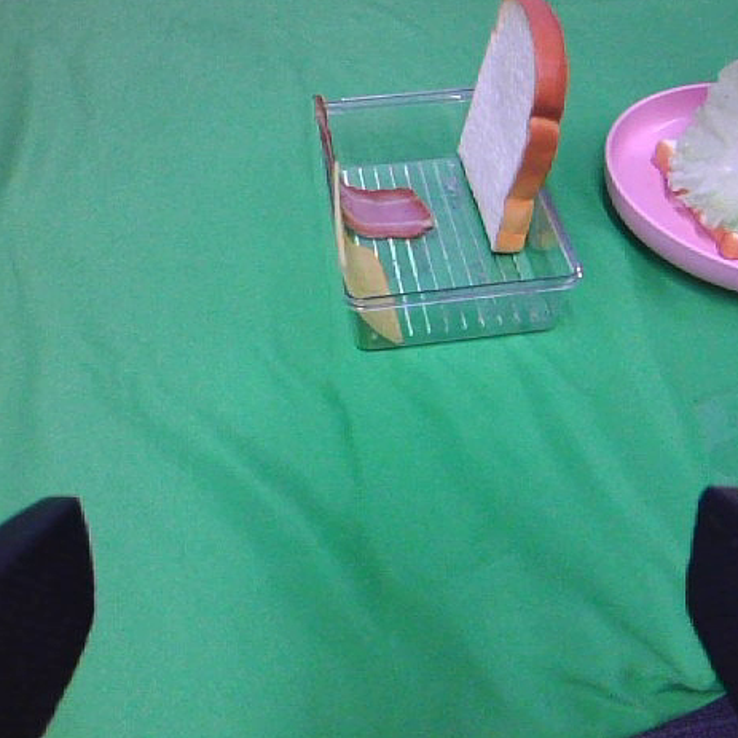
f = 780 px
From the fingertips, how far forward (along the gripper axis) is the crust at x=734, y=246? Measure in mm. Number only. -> 379
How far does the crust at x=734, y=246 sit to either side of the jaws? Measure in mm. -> right: 221
